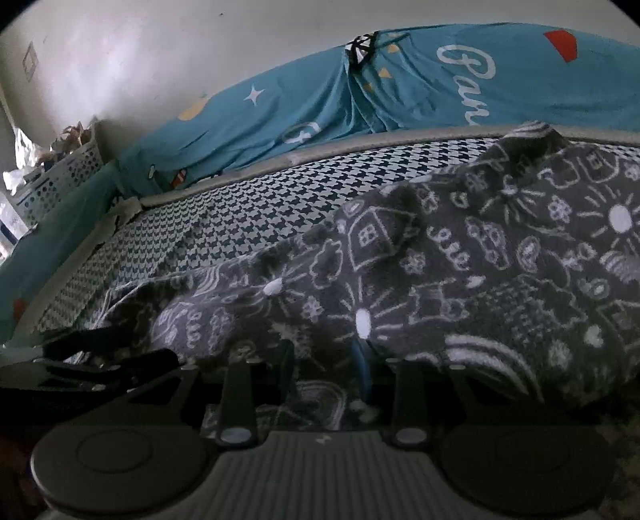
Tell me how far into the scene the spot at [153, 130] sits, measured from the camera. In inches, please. 24 inches.
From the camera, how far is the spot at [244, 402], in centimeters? About 7 centimeters.
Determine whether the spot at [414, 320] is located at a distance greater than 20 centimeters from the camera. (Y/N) N
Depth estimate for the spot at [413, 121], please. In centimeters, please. The depth is 38 centimeters.
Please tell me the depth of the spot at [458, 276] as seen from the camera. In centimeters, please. It's roughly 14 centimeters from the lens.
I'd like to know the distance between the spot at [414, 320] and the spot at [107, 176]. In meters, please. Looks like 0.86 meters.
